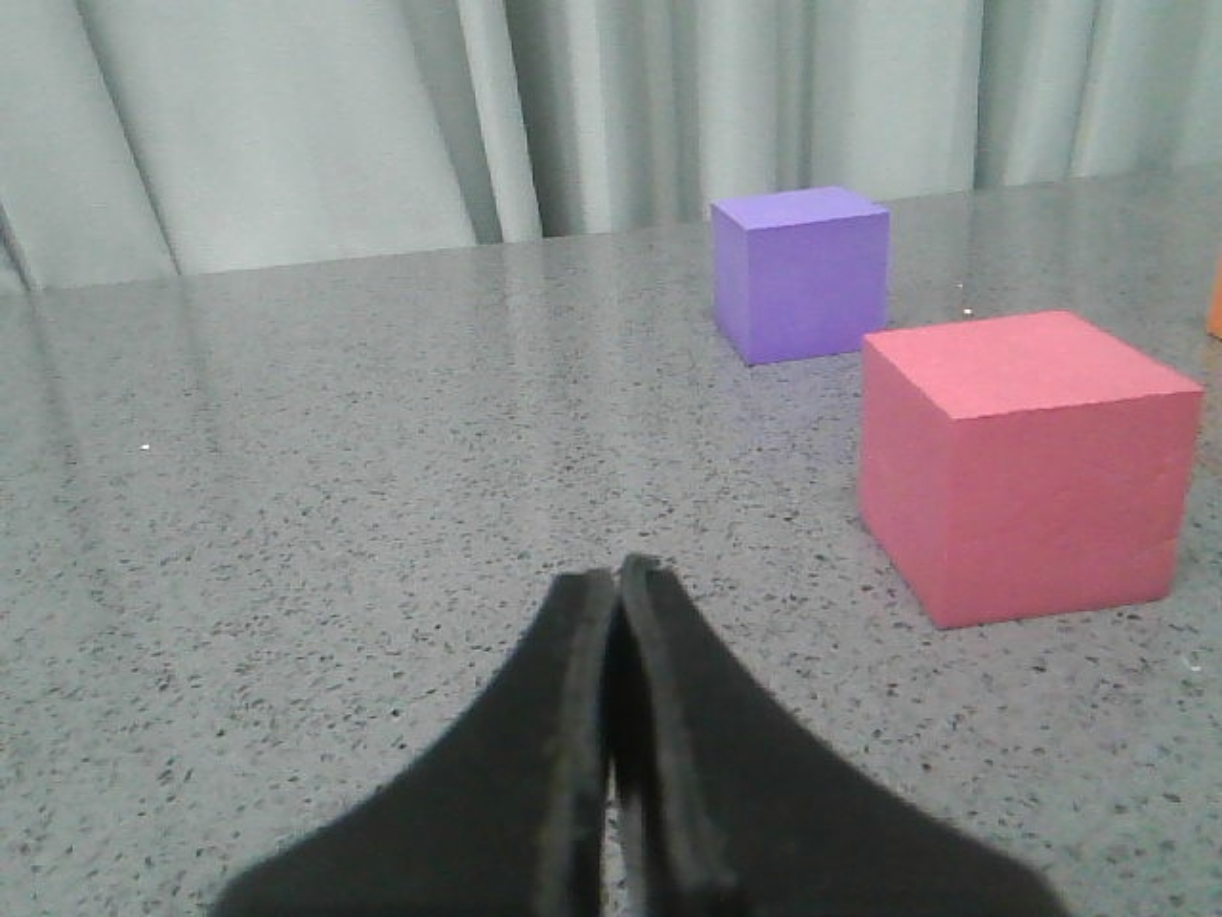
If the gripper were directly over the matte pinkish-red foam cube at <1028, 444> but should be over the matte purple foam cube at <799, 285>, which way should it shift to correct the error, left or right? left
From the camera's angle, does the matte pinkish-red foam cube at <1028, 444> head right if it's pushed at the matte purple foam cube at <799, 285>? no
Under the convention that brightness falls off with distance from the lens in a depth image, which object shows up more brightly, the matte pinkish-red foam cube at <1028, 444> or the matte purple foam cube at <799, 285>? the matte pinkish-red foam cube
